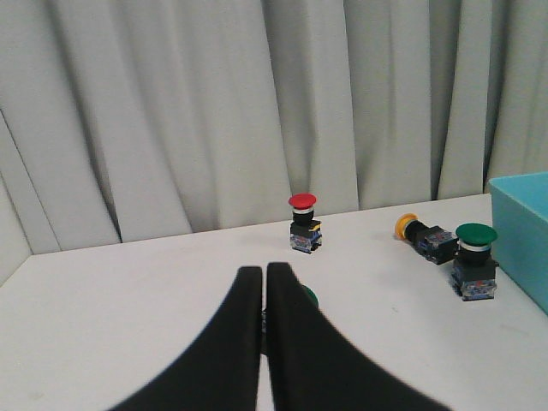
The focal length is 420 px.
- Assess if pixel (391, 175) is at a larger distance from the camera than the red button at (303, 224).
- yes
- Please report the distance between the lens and the yellow button at (419, 231). (Unit: millimeters)
- about 536 millimetres
- Camera distance of pixel (145, 165) in millimeters?
- about 624 millimetres
- Judging by depth only, is pixel (95, 342) nearer to the viewer than pixel (45, 20)?
- yes
- How far from the camera would you say pixel (210, 133) is in millimeters?
- about 619 millimetres
- At what distance from the camera does pixel (290, 366) appear in millimeters?
- about 69 millimetres
